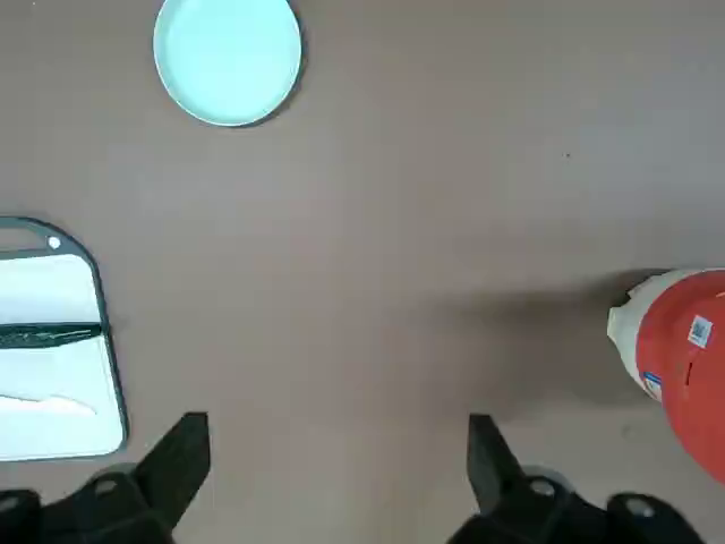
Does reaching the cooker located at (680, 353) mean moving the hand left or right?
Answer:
Right
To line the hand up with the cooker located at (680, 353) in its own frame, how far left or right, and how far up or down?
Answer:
Right: 323 mm, down: 61 mm
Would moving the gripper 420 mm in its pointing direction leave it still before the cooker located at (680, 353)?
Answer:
No
